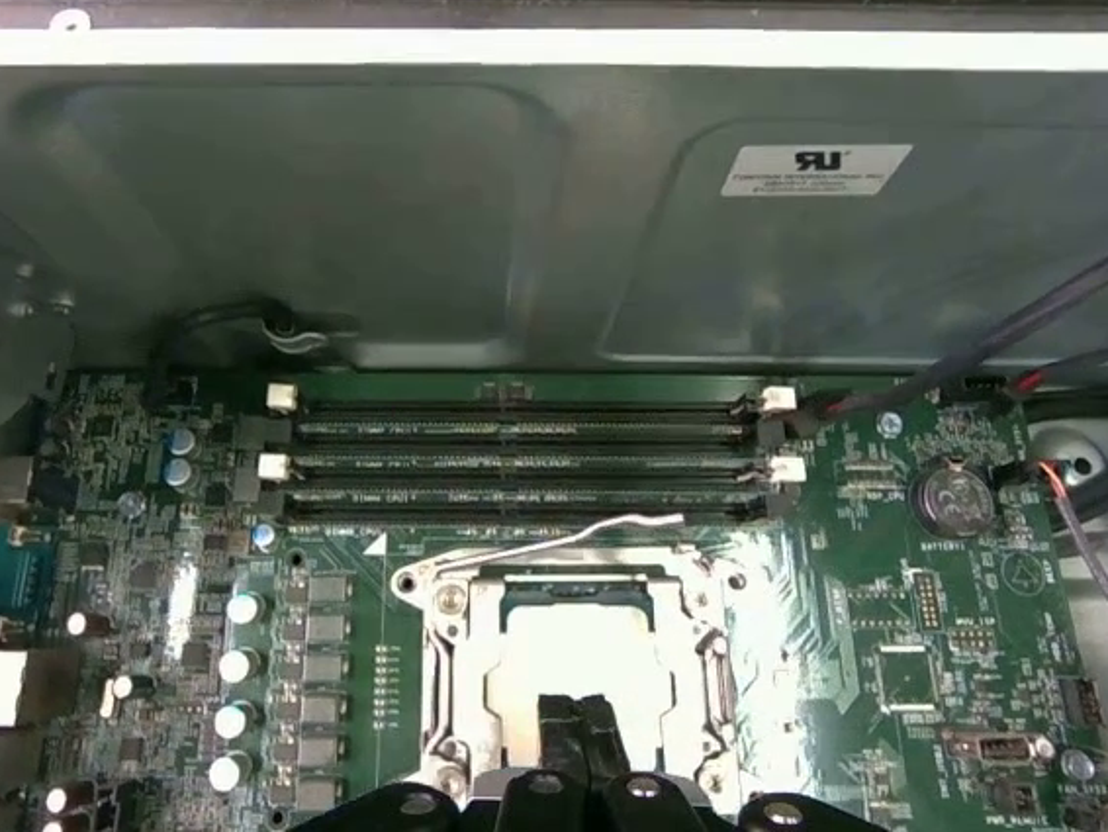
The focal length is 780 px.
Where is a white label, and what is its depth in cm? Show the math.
Pixel: (766, 171)
Edges: (731, 171), (895, 171)
Span in pixels = 895 - 731 = 164 px
Actual span ≈ 3.0 cm
Distance = focal length × actual span / span in pixels = 780 × 3.0 / 164 = 14.3 cm
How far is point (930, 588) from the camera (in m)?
0.221
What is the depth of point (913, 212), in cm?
15.4
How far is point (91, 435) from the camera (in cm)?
23.3
